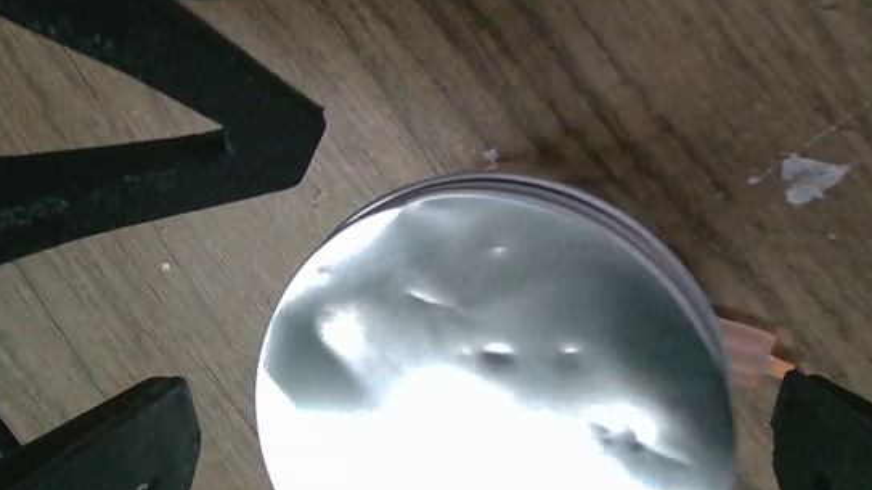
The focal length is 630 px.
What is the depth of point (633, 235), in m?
0.102
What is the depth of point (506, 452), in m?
0.102
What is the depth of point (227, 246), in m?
0.190
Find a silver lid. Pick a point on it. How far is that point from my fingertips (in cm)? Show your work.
Where the fingertips would meet: pixel (482, 414), depth ≈ 9.5 cm
Silver lid: pixel (495, 392), depth ≈ 10.1 cm
Ahead = object depth - fingertip depth = 10.1 - 9.5 = 0.6 cm
Right of the fingertips ≈ 0.2 cm
Down from the fingertips ≈ -0.1 cm
Distance = √(ahead² + right² + down²) = √(0.6² + 0.2² + (-0.1)²) = 0.6 cm
